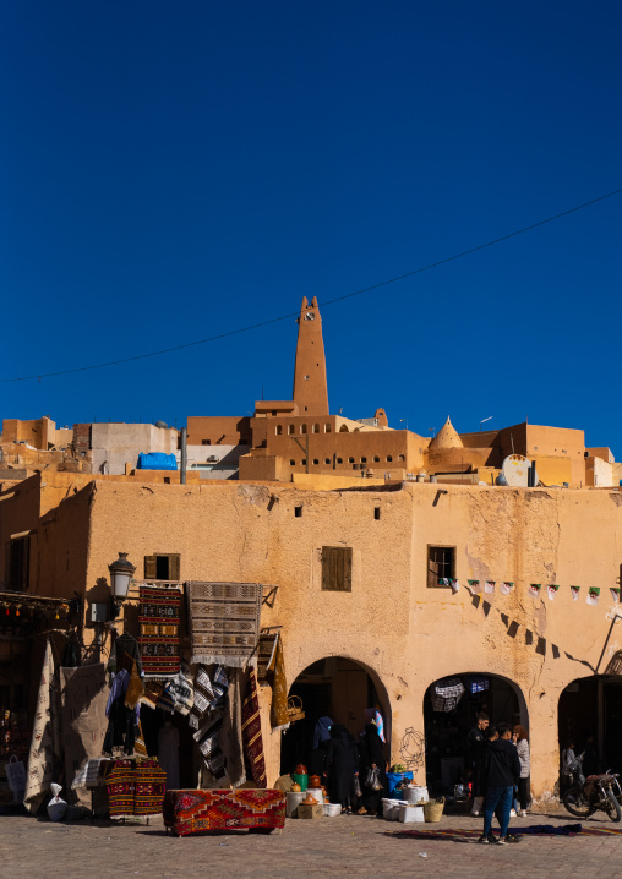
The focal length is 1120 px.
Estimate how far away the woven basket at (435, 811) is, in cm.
1461.7
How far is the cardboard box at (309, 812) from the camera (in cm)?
1486.7
